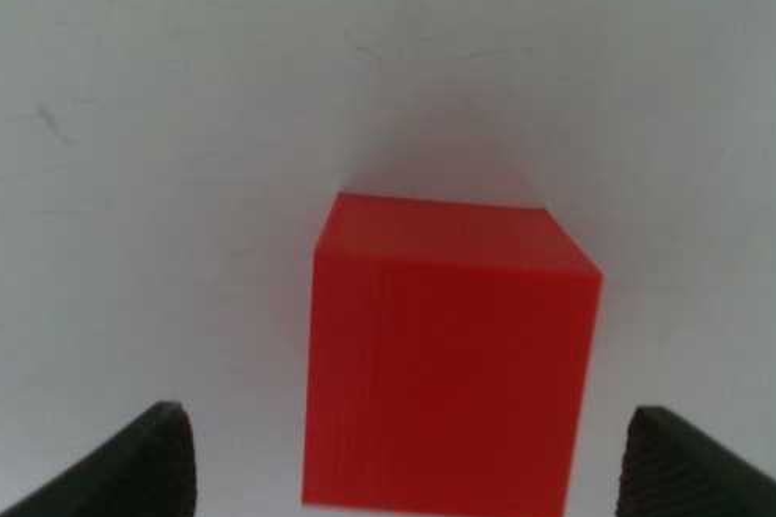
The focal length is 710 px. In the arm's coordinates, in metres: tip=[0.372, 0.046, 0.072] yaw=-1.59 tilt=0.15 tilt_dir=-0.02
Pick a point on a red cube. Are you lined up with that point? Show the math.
Red cube: pixel (457, 283)
Going straight down, the gripper lands at: (401, 446)
Gap right in the picture ≈ 0.009 m
Gap up in the picture ≈ 0.030 m
Picture right, in the arm's axes = (cos(yaw), sin(yaw)) = (cos(-1.59), sin(-1.59)) = (-0.019, -1.000)
Picture up, in the arm's axes = (-sin(yaw), cos(yaw)) = (1.000, -0.019)
Move = gap right · picture right + gap up · picture up = 0.009 · (-0.019, -1.000) + 0.030 · (1.000, -0.019) = (0.030, -0.010) m
Goal = tip + move = (0.372, 0.046) + (0.030, -0.010) = (0.402, 0.036) m
Length of the move = √(0.030² + (-0.010)²) = 0.032 m
Lined up (within 0.02 m)? 0.032 ≥ 0.02, so no
